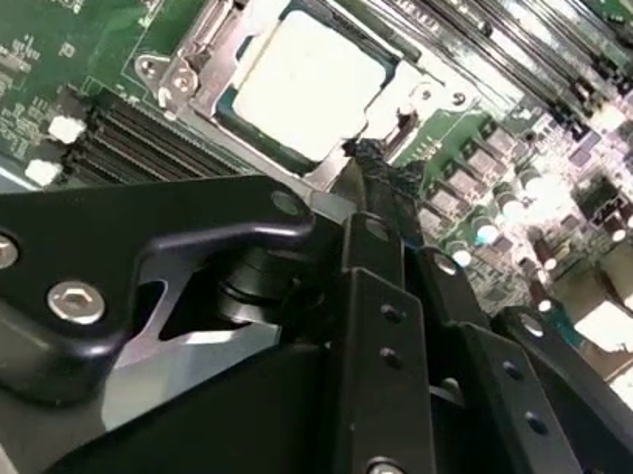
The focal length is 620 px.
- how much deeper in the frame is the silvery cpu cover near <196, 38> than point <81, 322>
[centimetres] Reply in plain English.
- The depth gap between point <81, 322> and the farther silvery cpu cover near <196, 38> is 13.2 centimetres.
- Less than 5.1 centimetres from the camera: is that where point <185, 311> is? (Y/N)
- N
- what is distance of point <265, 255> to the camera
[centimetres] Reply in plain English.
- By my estimate, point <265, 255> is 10.7 centimetres from the camera.
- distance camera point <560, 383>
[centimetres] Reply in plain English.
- Looking through the camera, point <560, 383> is about 10.3 centimetres away.
